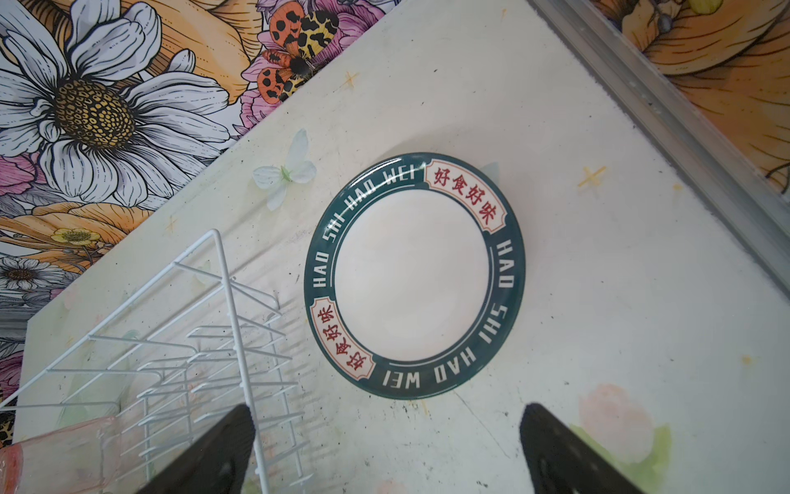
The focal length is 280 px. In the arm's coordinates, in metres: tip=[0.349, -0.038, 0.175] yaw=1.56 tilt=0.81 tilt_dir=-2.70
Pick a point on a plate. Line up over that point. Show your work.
Plate: pixel (415, 266)
Going straight down, the gripper lands at: (454, 374)
Error right in the image: about -0.036 m
Error up in the image: about 0.085 m
Image right, in the arm's axes = (cos(yaw), sin(yaw)) = (cos(1.56), sin(1.56)) = (0.011, 1.000)
Image up, in the arm's axes = (-sin(yaw), cos(yaw)) = (-1.000, 0.011)
Move = error right * image right + error up * image up = -0.036 * (0.011, 1.000) + 0.085 * (-1.000, 0.011) = (-0.085, -0.035) m
Goal = tip + move = (0.349, -0.038) + (-0.085, -0.035) = (0.264, -0.073) m
Length of the move = sqrt((-0.085)^2 + (-0.035)^2) = 0.092 m
Lined up to begin with (within 0.02 m)? 0.092 >= 0.02, so no
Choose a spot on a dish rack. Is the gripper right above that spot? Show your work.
Dish rack: pixel (182, 412)
Going straight down, the gripper lands at: (454, 374)
Error right in the image: about -0.376 m
Error up in the image: about -0.065 m
Image right, in the arm's axes = (cos(yaw), sin(yaw)) = (cos(1.56), sin(1.56)) = (0.011, 1.000)
Image up, in the arm's axes = (-sin(yaw), cos(yaw)) = (-1.000, 0.011)
Move = error right * image right + error up * image up = -0.376 * (0.011, 1.000) + (-0.065) * (-1.000, 0.011) = (0.061, -0.377) m
Goal = tip + move = (0.349, -0.038) + (0.061, -0.377) = (0.410, -0.415) m
Length of the move = sqrt(0.061^2 + (-0.377)^2) = 0.382 m
Lined up (within 0.02 m)? 0.382 >= 0.02, so no
